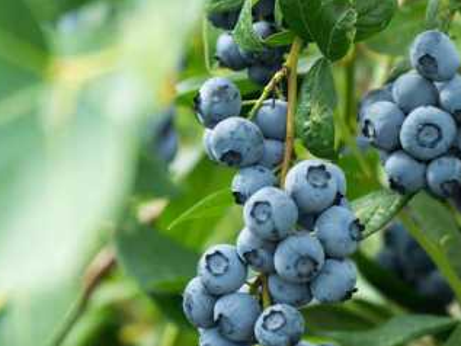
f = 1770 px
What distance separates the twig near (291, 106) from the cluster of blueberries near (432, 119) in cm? ~4.3 centimetres
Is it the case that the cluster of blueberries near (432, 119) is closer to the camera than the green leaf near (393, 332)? yes
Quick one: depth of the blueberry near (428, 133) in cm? ~50.0 centimetres
